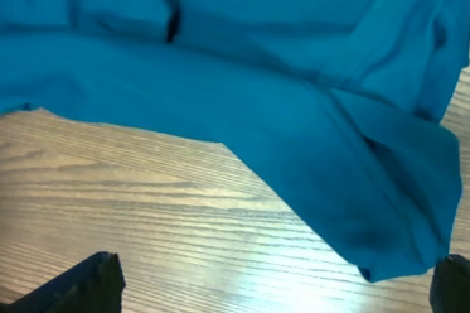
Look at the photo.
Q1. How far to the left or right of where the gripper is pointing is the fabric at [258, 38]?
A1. 0.017 metres left

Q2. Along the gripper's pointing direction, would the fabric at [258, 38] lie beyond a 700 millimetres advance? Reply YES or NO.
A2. NO

